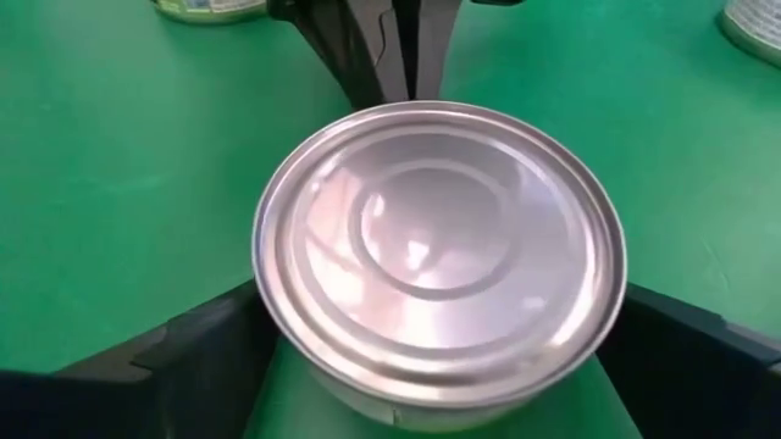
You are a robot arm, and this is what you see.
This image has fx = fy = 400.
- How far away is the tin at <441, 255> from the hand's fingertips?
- about 2.8 cm
